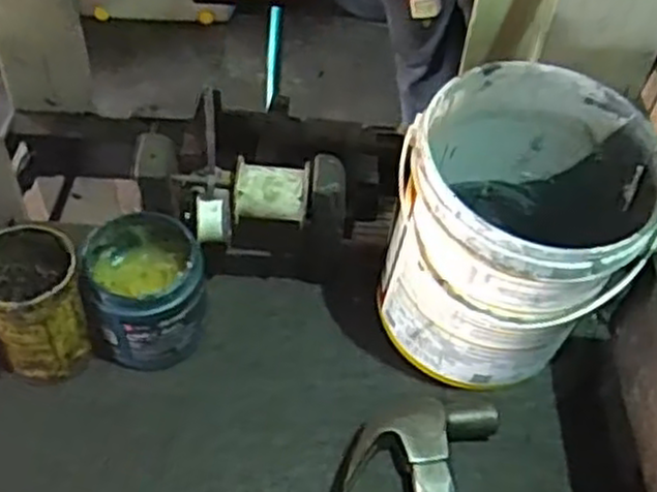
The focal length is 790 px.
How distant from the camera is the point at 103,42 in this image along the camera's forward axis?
7.743 ft

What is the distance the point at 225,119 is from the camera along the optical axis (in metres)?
0.999

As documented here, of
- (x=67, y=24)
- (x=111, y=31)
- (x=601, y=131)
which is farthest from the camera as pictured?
(x=111, y=31)

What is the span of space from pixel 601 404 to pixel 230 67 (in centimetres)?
192.1

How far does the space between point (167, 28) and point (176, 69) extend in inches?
5.75

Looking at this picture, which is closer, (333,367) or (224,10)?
(333,367)

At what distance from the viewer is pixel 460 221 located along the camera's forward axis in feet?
1.663

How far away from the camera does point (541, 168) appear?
670mm

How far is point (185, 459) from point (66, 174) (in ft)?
2.470

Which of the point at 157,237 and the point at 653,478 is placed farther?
the point at 157,237

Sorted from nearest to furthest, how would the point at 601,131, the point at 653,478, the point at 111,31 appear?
the point at 653,478
the point at 601,131
the point at 111,31

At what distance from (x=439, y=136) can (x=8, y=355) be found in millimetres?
380

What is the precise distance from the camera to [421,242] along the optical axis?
0.570m

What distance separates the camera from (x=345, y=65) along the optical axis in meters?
2.386

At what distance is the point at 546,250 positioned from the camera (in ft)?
1.619

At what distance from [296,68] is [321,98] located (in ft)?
0.471

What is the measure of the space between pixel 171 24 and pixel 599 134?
2026 mm

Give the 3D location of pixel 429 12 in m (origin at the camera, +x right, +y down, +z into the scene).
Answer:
(0.142, -0.326, 1.111)

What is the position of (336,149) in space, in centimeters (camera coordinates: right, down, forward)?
(1.0, -12.0, 97.8)

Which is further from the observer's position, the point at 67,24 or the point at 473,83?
the point at 67,24

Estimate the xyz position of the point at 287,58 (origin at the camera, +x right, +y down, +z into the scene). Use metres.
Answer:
(-0.128, -0.579, 2.433)

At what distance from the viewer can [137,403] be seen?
2.052 feet

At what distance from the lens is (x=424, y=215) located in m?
0.554
